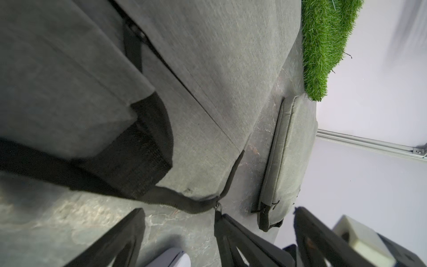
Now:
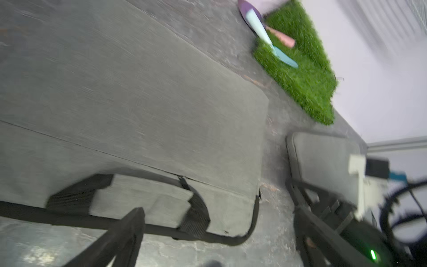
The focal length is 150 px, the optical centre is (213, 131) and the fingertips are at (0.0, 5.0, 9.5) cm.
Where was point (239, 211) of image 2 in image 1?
[219, 164]
